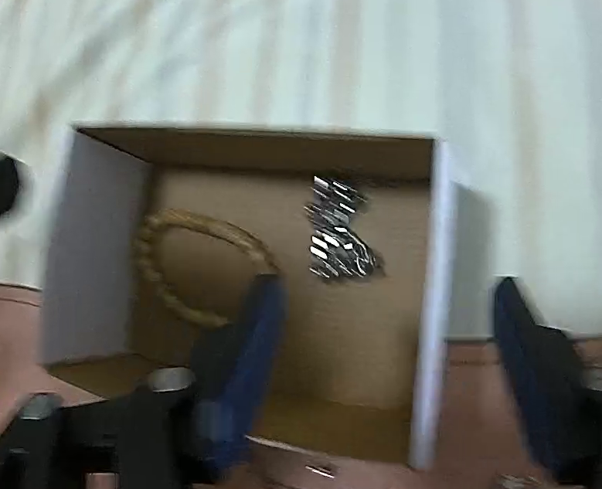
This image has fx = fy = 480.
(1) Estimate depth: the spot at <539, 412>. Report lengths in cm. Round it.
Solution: 7 cm.
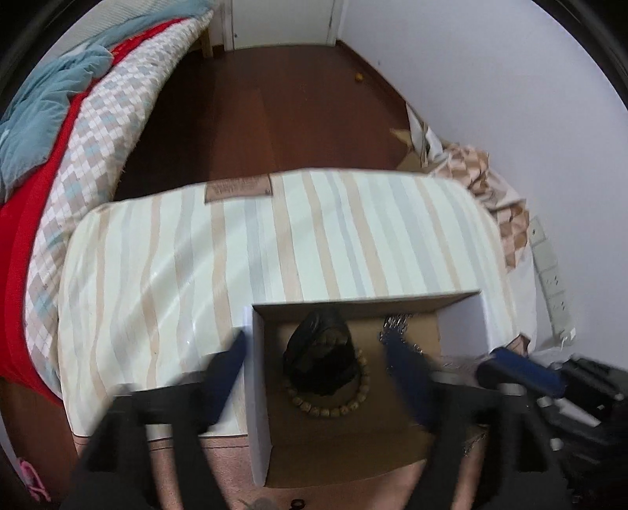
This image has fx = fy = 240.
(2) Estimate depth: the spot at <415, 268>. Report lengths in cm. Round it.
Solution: 24 cm.
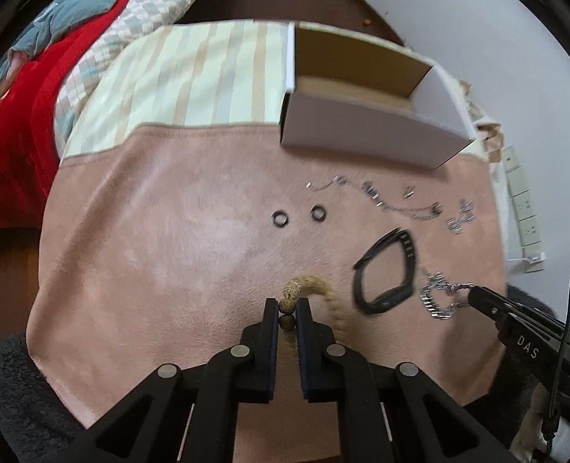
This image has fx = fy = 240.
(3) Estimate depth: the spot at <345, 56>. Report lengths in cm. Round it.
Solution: 21 cm.
